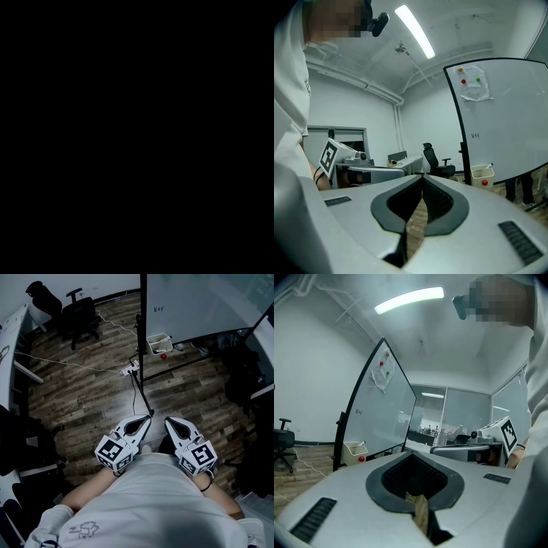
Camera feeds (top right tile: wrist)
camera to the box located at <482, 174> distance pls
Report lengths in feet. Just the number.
1.1

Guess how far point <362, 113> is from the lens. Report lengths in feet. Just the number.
6.5

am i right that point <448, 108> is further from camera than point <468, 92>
Yep.

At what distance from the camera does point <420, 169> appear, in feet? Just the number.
9.2

